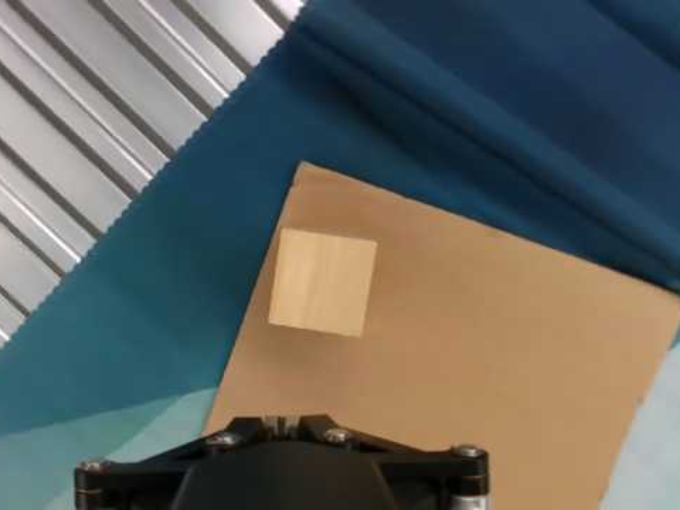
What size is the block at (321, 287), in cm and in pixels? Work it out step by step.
True span ~ 6.0 cm
Endpoints: (315, 329), (329, 234)
Span in pixels = sqrt((329 - 315)**2 + (329 - 234)**2) = 96 px
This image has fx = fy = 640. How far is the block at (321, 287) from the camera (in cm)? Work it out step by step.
Distance from the camera = focal length * true span / span in pixels = 640 * 6.0 / 96 = 40.0 cm
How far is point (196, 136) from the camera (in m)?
0.453
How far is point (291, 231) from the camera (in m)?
0.393
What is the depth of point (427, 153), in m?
0.446
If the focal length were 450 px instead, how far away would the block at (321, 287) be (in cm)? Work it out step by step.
Distance from the camera = focal length * true span / span in pixels = 450 * 6.0 / 96 = 28.1 cm
